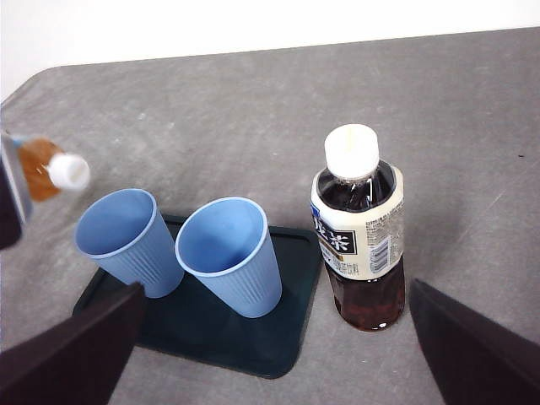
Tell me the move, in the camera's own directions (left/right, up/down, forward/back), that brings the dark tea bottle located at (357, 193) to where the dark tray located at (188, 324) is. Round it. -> Left: 14 cm; down: 13 cm; forward: 17 cm
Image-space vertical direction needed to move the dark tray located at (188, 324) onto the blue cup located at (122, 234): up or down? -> Up
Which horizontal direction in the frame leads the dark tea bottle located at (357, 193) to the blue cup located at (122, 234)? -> Left
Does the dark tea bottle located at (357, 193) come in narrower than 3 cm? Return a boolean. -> False
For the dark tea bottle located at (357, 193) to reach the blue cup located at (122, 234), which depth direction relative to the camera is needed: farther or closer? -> Farther
